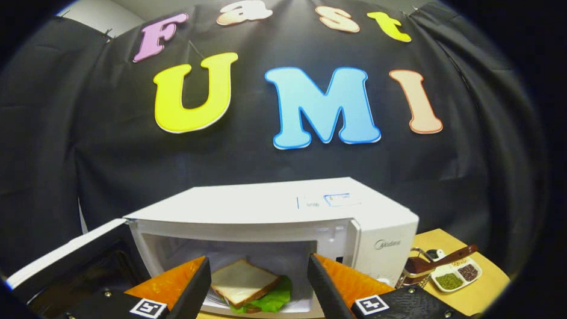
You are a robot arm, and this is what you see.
1. Tell which is farther away: the spot at 177,104 or the spot at 143,239.
spot at 177,104
2. How far from the camera would you say the spot at 116,115 is? [mm] Just the number.
556
3. The spot at 315,150 is how far from the camera? [mm] Just the number.
567
4. Looking at this photo, what's the depth of the spot at 334,136? [mm] Just the number.
571
5. Is the spot at 154,154 more distant from the camera than 1000 mm?
no
6. I need the actual distance from the spot at 154,154 to the spot at 116,115, not the on-screen one. [mm] Just the number.
313
7. Can you tell how far the spot at 103,158 is from the camera? [mm] Just the number.
537
